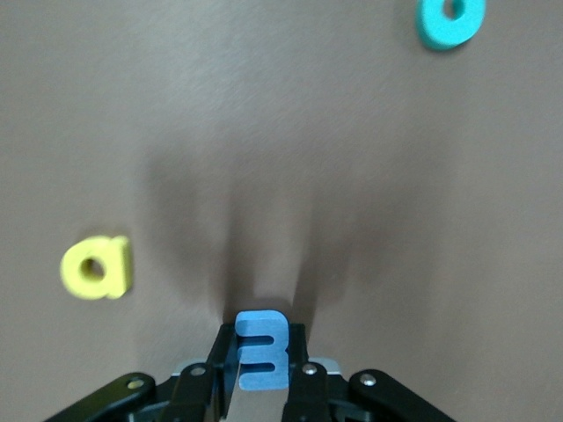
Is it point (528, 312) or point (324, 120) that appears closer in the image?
point (324, 120)

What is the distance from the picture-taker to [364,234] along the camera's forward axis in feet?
0.50

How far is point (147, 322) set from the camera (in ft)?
0.51

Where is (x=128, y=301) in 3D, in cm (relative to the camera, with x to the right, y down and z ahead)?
(-7.0, 3.9, 15.2)

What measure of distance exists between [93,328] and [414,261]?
0.491ft

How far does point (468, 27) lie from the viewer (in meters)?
0.13

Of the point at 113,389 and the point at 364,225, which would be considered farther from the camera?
the point at 364,225

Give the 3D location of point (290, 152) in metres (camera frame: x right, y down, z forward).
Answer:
(0.003, -0.026, 0.144)

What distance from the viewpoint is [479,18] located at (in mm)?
132

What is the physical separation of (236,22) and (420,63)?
7.7 centimetres

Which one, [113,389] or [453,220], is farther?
[453,220]

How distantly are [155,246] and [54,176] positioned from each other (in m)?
0.05

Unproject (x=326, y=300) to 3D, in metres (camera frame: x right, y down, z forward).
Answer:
(0.020, 0.039, 0.158)

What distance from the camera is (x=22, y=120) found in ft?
0.44

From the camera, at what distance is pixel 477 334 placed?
0.545 ft

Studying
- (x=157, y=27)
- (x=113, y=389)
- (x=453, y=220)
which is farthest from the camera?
(x=453, y=220)

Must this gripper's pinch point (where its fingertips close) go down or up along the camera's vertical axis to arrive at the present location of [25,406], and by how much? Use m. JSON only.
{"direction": "down", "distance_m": 0.027}

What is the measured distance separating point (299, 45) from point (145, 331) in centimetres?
14.2

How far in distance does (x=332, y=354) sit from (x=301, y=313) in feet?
0.09

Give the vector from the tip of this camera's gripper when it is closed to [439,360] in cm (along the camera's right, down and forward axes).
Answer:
(8.7, 1.0, 0.3)

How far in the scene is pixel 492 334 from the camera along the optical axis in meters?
0.17

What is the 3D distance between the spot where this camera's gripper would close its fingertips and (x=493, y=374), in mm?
118

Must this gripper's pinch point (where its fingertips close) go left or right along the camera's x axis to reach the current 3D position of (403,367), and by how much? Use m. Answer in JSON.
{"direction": "right", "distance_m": 0.069}

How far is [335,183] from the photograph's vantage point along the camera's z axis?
148mm

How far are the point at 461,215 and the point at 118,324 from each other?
163 mm

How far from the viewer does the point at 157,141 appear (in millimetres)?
140

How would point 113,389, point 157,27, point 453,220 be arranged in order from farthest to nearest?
point 453,220 → point 157,27 → point 113,389
